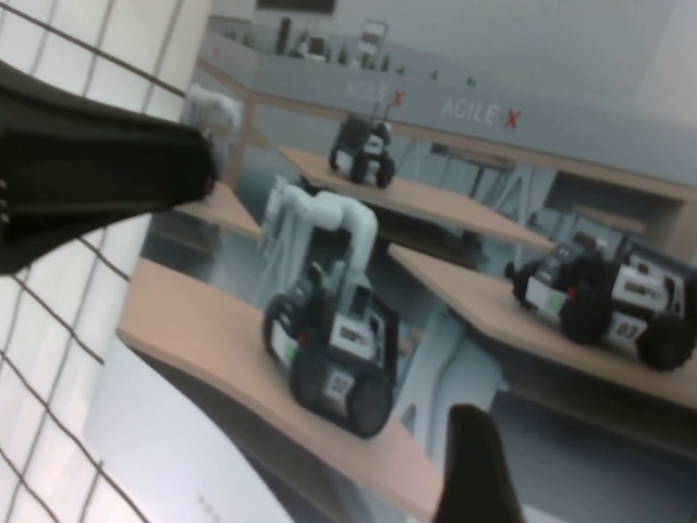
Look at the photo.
* **distance from camera to pixel (618, 22):** 16 centimeters
* **distance from camera to pixel (73, 366):** 30 centimeters
* **distance from camera to pixel (146, 191):** 19 centimeters
* **distance from camera to pixel (694, 178):** 15 centimeters
* **distance from camera to pixel (58, 190):** 18 centimeters
